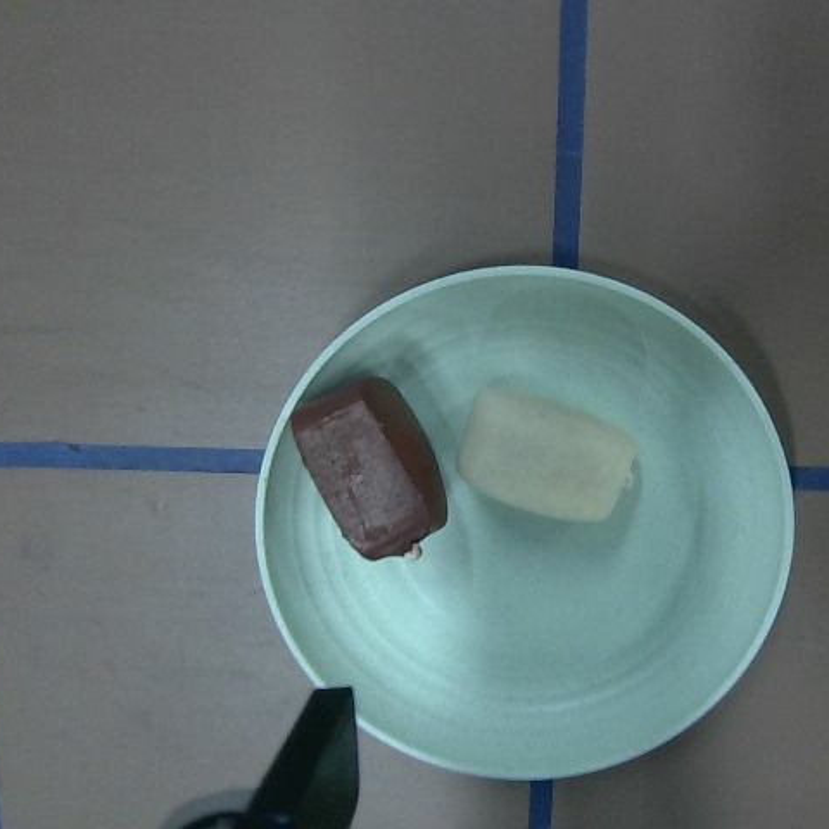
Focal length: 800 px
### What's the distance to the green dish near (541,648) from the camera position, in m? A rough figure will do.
0.33 meters

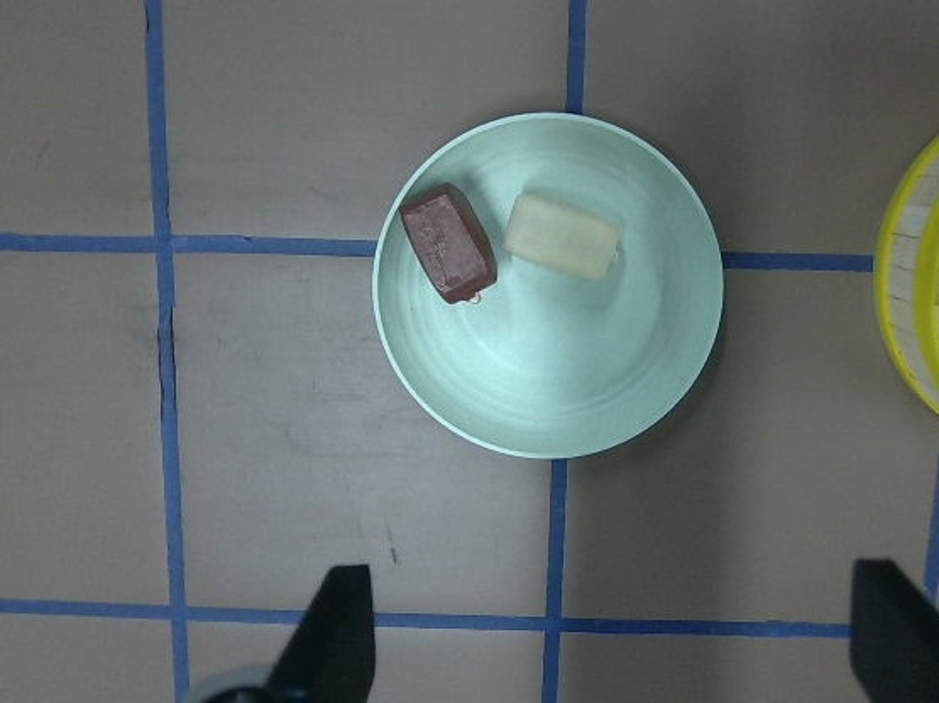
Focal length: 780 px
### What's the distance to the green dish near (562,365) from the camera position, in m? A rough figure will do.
0.48 meters

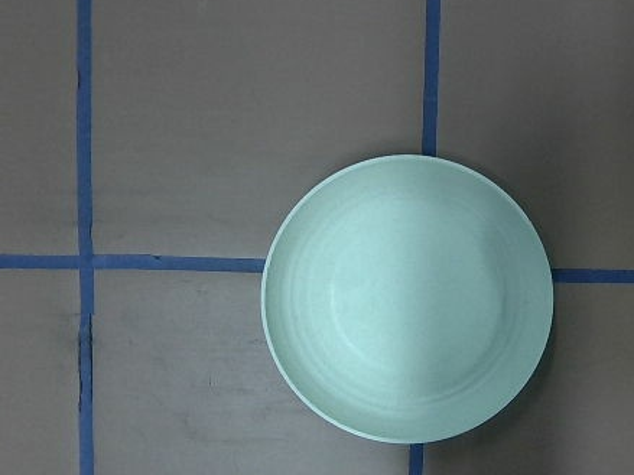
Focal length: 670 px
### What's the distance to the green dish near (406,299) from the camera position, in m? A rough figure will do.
0.48 meters

